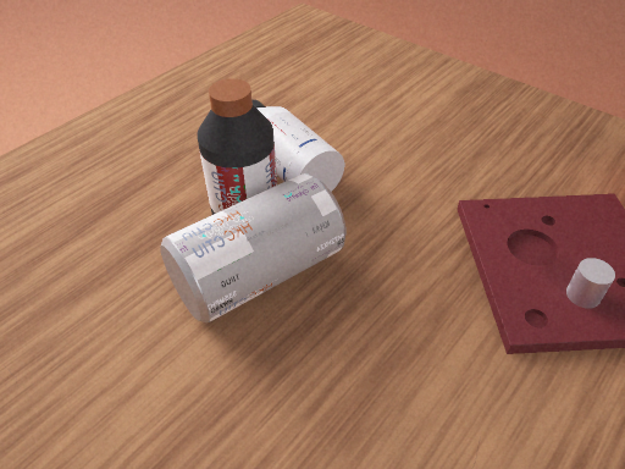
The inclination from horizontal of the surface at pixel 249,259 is 52°.
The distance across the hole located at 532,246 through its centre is 39 millimetres.
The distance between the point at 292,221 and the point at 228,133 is 79 millimetres.
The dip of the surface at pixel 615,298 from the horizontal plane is 0°.
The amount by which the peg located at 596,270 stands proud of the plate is 27 millimetres.
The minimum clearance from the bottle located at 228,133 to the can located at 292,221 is 6 millimetres.
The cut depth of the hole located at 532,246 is 6 millimetres.
